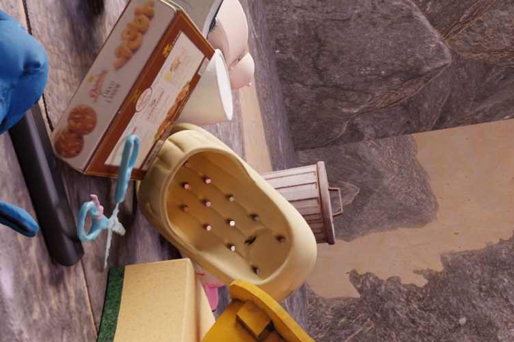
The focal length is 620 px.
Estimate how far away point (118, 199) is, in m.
0.51
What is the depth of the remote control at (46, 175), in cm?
45.1
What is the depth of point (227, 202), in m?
0.54
